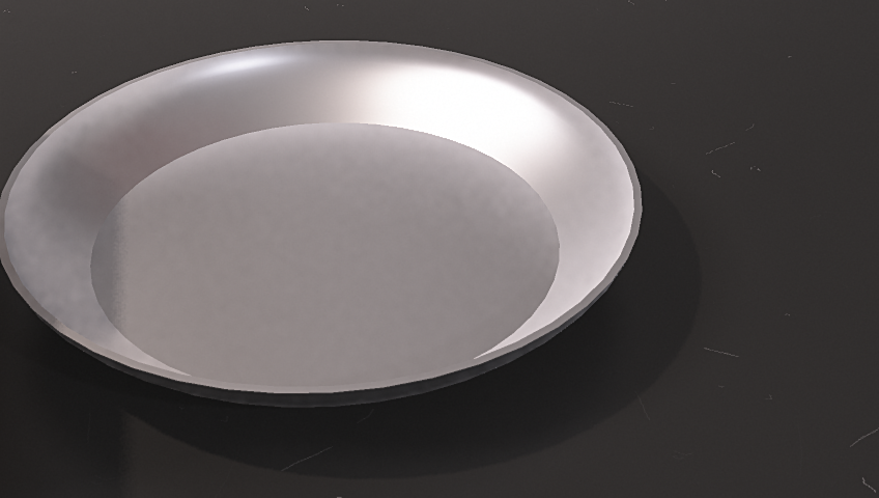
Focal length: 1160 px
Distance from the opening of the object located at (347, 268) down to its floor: 1 inch
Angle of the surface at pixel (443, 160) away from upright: 90 deg
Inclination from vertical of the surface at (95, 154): 46 deg
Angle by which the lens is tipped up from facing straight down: 54 deg
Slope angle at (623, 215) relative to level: 57 deg
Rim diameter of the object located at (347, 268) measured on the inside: 9 inches
